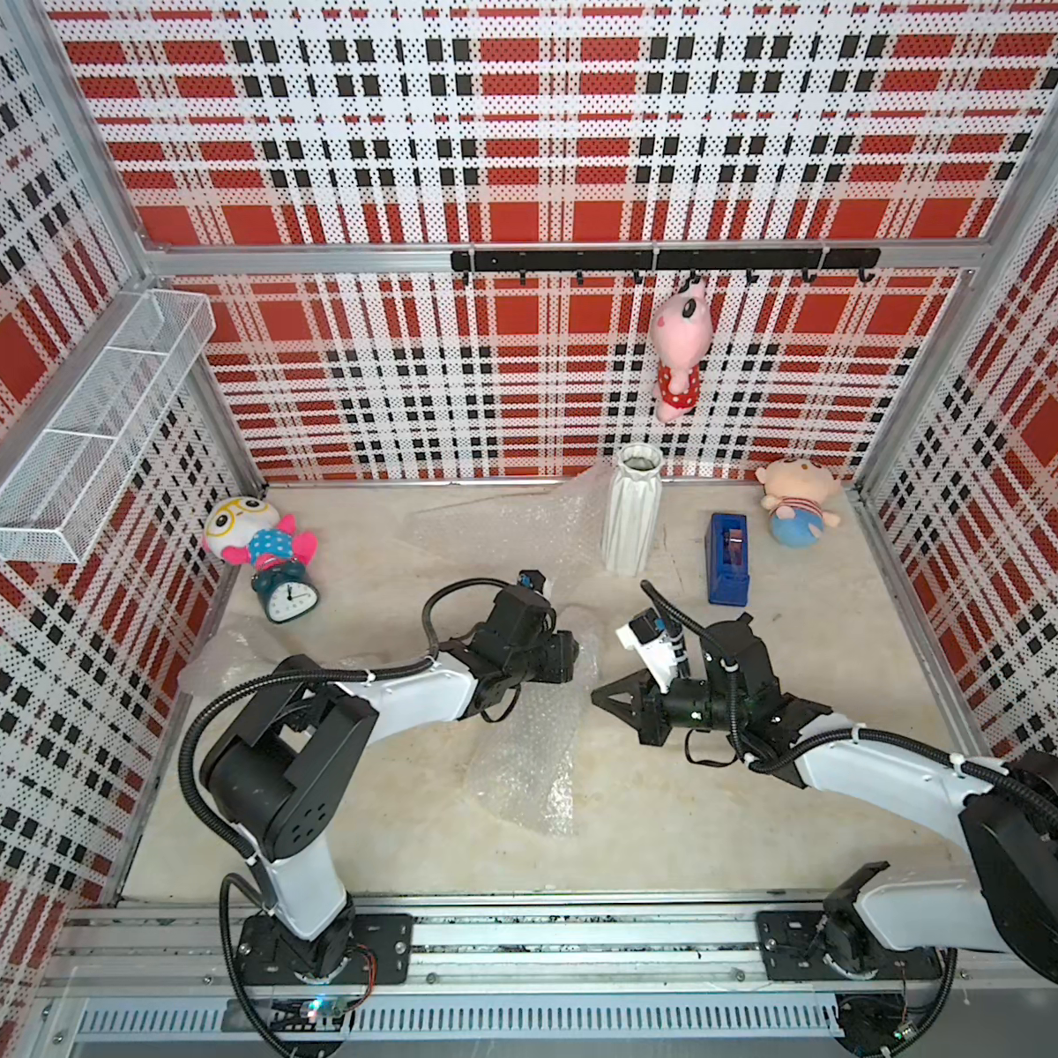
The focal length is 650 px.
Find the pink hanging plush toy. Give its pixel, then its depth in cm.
(680, 354), 93.9 cm
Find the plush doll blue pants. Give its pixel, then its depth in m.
(798, 495), 1.145 m
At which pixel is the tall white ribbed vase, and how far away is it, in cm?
(631, 512), 97.8 cm
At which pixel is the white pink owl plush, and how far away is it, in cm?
(243, 531), 107.9 cm
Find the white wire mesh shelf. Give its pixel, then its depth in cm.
(73, 473), 72.9 cm
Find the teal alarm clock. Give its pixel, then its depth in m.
(286, 592), 1.016 m
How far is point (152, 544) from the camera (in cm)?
95.9
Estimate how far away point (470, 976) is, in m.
0.743
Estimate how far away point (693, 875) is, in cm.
81.0
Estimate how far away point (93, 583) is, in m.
0.831
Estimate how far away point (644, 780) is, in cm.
88.2
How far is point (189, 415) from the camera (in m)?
1.067
